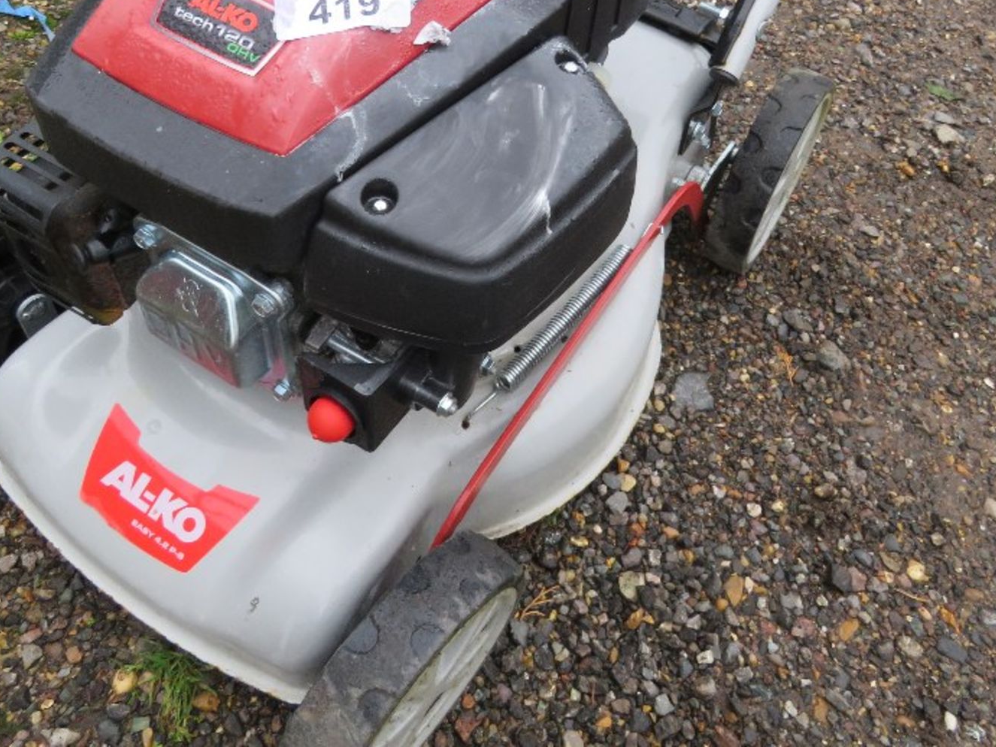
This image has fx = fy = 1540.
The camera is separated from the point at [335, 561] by 766 millimeters.
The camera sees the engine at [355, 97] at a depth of 675 millimeters.
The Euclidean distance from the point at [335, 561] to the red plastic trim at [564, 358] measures 171 millimeters.
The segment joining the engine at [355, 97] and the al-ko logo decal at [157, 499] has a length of 251 millimeters.
